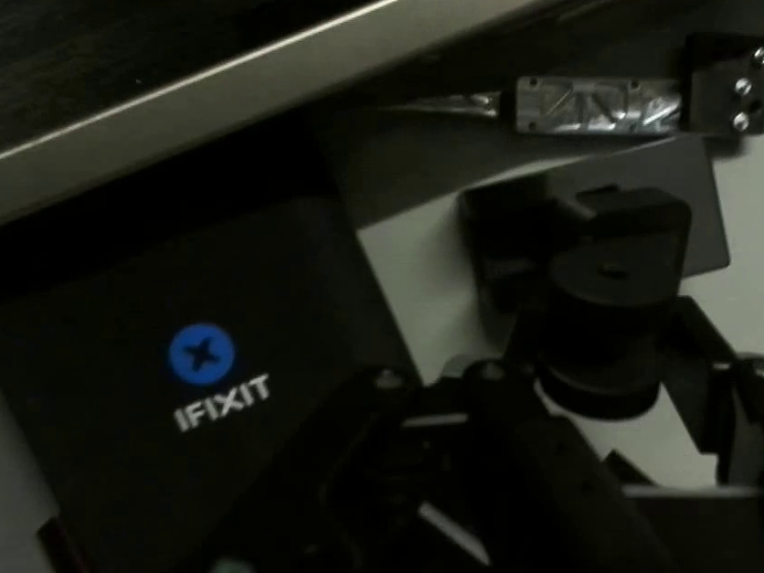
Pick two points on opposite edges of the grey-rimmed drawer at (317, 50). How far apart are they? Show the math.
Real size ≈ 1.7 cm
Opposite edges: (309, 29), (334, 91)
Size in pixels = √((334 - 309)² + (91 - 29)²) = 67 px
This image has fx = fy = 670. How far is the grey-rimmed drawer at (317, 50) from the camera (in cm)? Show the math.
Depth = focal length × real size / size in pixels = 670 × 1.7 / 67 = 17.0 cm
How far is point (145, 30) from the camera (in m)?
1.02
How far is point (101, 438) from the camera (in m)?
0.23
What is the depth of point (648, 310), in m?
0.14
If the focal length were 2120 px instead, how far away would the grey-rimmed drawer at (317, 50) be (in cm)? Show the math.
Depth = focal length × real size / size in pixels = 2120 × 1.7 / 67 = 53.8 cm
